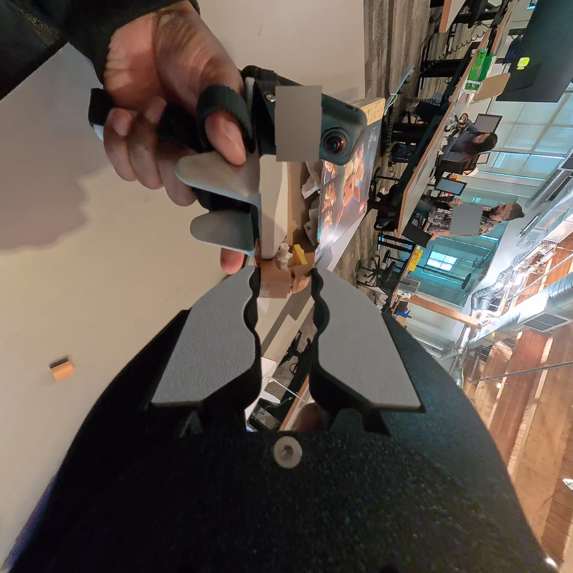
Q1. Which is nearer to us in this shot, the surface at <343, 341> or the lone small brown brick seen at <62, 367>? Reply in plain English.
A1. It looks like the surface at <343, 341> is nearer.

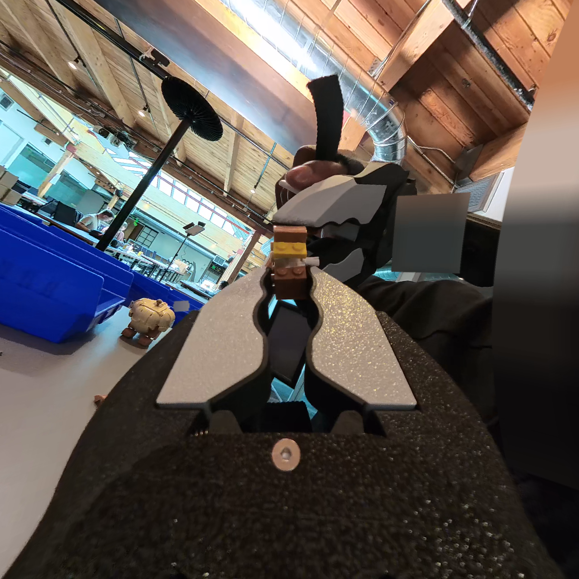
Q2. Which is nearer to us in this shot, the pale table seen at <47, 407> or the small brick assembly seen at <291, 266>? Reply in plain English.
A2. It looks like the small brick assembly is nearer.

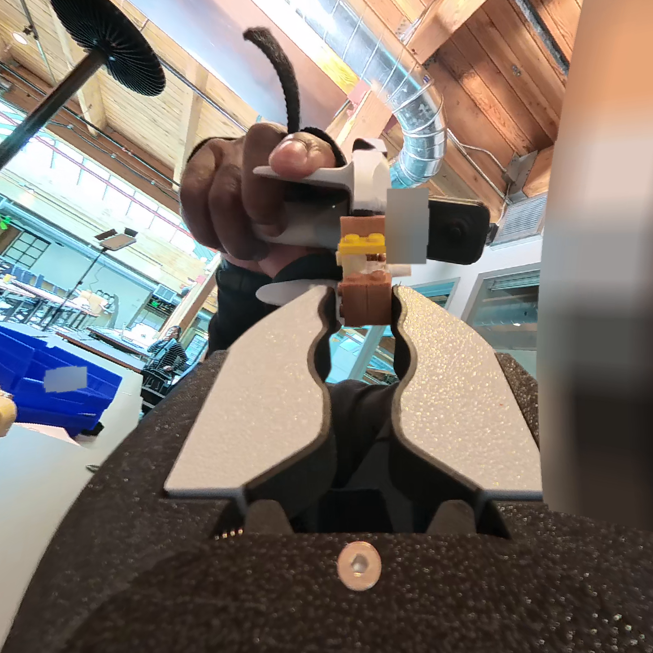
Q3. Which is nearer to us in this shot, the small brick assembly seen at <363, 276> or the surface at <193, 492>? Reply in plain English.
A3. It looks like the surface at <193, 492> is nearer.

